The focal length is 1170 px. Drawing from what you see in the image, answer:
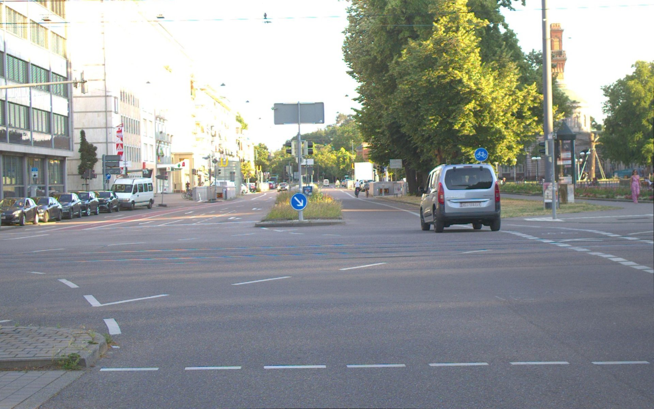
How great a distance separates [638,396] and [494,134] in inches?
1977

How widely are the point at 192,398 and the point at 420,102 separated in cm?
5611

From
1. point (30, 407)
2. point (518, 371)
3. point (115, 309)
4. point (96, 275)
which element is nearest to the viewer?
point (30, 407)

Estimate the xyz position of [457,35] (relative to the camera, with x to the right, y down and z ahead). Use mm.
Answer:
(6723, -8246, 58900)

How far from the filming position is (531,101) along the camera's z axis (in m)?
60.6

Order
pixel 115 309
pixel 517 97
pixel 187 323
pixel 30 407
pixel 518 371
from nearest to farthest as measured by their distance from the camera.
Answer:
pixel 30 407
pixel 518 371
pixel 187 323
pixel 115 309
pixel 517 97

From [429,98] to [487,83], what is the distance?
4.03 meters

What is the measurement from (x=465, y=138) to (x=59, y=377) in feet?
172

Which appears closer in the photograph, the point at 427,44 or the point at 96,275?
the point at 96,275

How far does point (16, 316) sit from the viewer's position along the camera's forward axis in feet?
46.6

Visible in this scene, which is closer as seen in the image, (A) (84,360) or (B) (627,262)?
(A) (84,360)

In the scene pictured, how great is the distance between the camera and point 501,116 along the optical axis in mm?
58395

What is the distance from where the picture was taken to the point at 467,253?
2300cm

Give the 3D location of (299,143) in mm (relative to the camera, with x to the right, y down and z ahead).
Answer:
(-988, -2222, 46151)

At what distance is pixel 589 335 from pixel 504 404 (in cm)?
379

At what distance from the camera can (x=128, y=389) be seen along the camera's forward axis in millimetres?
8968

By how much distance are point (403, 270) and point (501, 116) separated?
134ft

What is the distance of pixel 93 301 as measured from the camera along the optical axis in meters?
15.7

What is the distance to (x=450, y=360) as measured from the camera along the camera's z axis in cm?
1045

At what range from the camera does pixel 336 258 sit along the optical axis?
22.7 meters

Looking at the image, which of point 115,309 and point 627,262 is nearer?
point 115,309

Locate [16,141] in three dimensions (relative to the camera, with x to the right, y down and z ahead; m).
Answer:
(-20.81, -3.93, 78.78)

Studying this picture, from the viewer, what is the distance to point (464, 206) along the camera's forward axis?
30.8 metres
